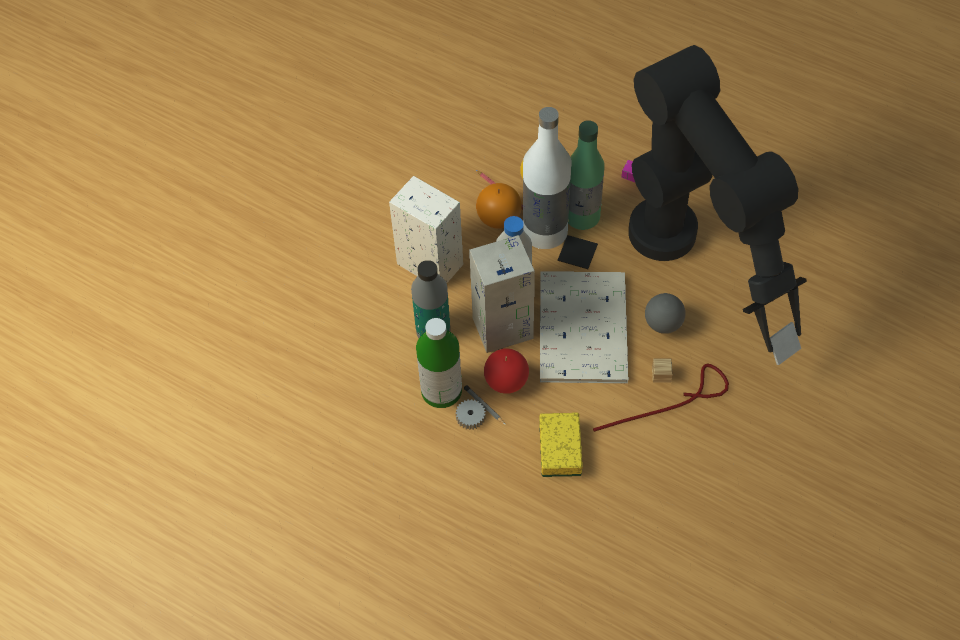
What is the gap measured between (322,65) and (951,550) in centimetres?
137.0

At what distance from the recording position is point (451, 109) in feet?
8.269

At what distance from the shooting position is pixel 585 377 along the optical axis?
7.250 feet

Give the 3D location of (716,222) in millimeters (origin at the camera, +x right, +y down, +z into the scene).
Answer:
(399, -165, 2377)

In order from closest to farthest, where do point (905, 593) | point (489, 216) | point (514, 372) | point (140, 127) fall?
1. point (905, 593)
2. point (514, 372)
3. point (489, 216)
4. point (140, 127)

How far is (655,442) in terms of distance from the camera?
216.2cm

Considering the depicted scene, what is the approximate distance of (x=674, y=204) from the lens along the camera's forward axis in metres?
2.241

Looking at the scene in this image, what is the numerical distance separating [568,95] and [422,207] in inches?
18.90

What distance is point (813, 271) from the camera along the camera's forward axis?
91.37 inches

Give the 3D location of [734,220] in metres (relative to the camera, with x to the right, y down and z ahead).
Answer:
(0.368, -0.144, 2.036)

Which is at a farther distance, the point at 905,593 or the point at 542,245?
the point at 542,245

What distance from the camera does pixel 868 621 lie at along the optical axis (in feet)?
6.577

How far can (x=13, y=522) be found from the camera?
211.4 centimetres

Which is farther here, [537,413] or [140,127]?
[140,127]

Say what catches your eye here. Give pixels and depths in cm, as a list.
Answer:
- book [583, 327]: 225.8 cm
- sponge [560, 444]: 212.8 cm

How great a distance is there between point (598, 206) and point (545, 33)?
0.445m

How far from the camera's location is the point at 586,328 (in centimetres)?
225.7

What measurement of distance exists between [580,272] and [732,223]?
1.120 feet
